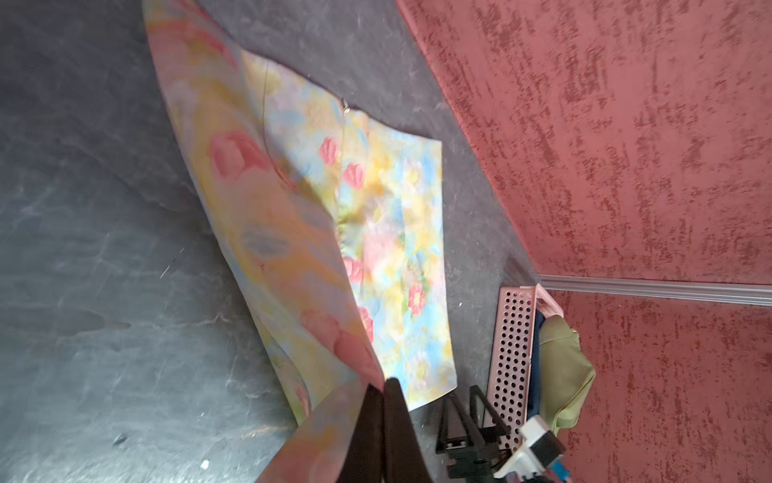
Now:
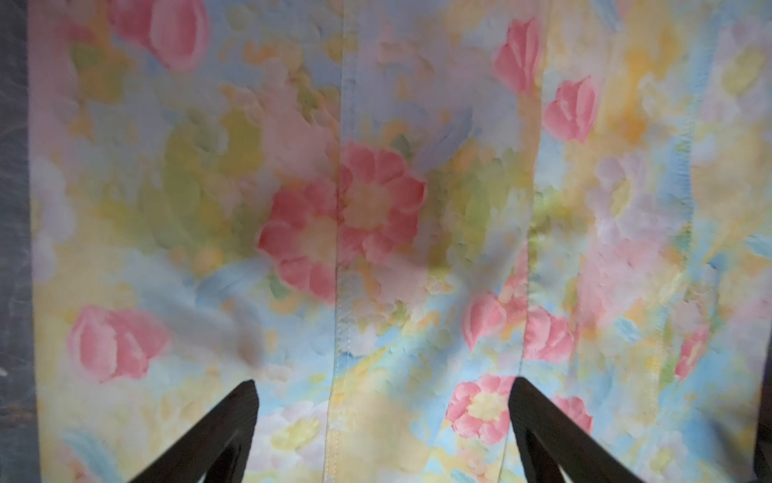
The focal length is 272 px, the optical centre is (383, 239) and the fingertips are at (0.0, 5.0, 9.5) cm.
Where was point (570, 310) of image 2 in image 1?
[360, 259]
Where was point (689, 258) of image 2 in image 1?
[405, 246]
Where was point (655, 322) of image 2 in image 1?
[396, 277]
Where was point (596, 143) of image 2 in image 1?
[364, 191]
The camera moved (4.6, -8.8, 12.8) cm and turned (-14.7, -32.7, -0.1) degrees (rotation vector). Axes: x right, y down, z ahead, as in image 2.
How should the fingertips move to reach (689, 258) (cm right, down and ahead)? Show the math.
In image 1: (405, 246)
Lens distortion: small
Without the rotation = (405, 246) rotated by (14.7, 32.7, 0.1) degrees = (596, 166)
Shift in x = 596 - 689 = -93 px
Pixels from centre = 596 - 383 = 213 px
Depth = (focal length × move right - pixels from centre × move ahead) / shift = (272 × 4.6 - 213 × 12.8) / (-93) = (1251.2 - 2726.4) / (-93) = -1475.2 / (-93) = 15.9 cm
Right of the camera ≈ 18.0 cm
Down from the camera ≈ 1.0 cm
From the fingertips = (right, down, depth) - fingertips = (18.0, 1.0, 15.9) - (0.0, 5.0, 9.5) = (18.0, -4.0, 6.4) cm
If I closed now, would that point be between the fingertips? no
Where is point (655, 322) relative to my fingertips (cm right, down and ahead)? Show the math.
In image 1: (396, 277)
Lens distortion: small
Without the rotation = (396, 277) rotated by (14.7, 32.7, 0.1) degrees = (577, 205)
Shift in y = 205 - 322 = -117 px
Pixels from centre = 205 - 239 = -34 px
Depth = (focal length × move down - pixels from centre × move ahead) / shift = (272 × (-8.8) - (-34) × 12.8) / (-117) = (-2393.6 - (-435.2)) / (-117) = -1958.4 / (-117) = 16.7 cm
Right of the camera ≈ 16.8 cm
Down from the camera ≈ 4.8 cm
From the fingertips = (right, down, depth) - fingertips = (16.8, 4.8, 16.7) - (0.0, 5.0, 9.5) = (16.8, -0.2, 7.2) cm
If I closed now, would that point be between the fingertips? no
